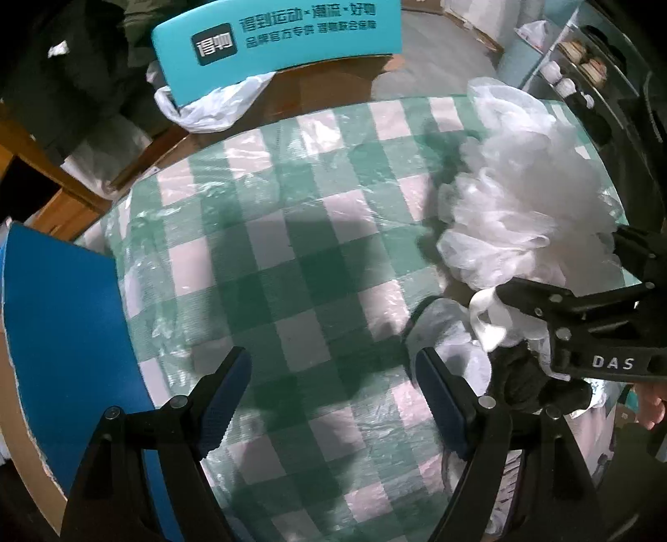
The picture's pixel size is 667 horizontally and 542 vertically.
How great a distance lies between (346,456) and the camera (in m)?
0.145

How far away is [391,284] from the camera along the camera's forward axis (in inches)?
6.67

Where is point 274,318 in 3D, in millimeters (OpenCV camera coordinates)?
(-36, 24, 158)

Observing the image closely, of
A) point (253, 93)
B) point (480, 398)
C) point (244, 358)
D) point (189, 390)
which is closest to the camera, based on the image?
point (480, 398)

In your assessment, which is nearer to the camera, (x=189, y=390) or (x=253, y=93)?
(x=189, y=390)

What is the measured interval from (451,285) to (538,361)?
86 mm

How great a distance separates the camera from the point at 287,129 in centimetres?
16.3

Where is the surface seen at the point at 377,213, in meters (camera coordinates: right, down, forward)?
(0.032, -0.047, 0.174)

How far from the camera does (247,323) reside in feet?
0.506

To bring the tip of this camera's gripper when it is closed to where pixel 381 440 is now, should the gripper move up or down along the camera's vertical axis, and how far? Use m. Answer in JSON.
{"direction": "down", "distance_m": 0.075}

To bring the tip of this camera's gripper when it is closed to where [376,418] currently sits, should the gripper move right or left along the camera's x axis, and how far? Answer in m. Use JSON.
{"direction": "right", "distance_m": 0.030}

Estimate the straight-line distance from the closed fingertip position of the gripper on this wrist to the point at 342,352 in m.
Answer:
0.032

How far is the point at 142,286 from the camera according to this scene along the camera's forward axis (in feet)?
0.473

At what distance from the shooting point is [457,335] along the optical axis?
0.429 ft

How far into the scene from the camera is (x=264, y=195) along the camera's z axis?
16.5 cm

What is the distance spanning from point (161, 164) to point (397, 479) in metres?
0.623

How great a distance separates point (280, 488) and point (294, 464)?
2.5cm

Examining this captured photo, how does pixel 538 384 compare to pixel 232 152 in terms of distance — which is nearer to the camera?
pixel 538 384

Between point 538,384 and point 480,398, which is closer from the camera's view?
point 480,398

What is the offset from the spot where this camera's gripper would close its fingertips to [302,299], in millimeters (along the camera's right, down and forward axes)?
(-19, -23, 31)

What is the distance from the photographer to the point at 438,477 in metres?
0.143

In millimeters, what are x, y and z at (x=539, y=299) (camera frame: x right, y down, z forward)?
(106, 10, 99)

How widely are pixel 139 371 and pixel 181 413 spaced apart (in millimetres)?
128

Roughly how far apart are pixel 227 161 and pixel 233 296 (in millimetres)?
98

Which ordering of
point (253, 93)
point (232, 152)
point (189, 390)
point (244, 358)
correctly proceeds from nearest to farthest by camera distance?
point (244, 358), point (189, 390), point (232, 152), point (253, 93)

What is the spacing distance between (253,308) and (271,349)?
0.093 feet

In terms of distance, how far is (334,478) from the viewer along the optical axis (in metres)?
0.140
